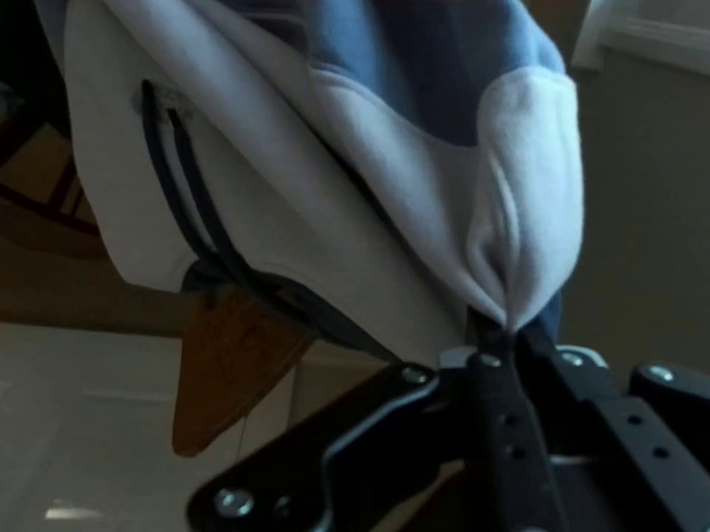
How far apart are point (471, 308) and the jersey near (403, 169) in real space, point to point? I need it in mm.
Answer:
45
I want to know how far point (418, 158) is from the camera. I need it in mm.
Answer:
146
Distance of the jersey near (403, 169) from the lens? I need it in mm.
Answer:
143
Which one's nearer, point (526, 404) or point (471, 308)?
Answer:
point (526, 404)
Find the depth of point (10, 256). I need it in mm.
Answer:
1418
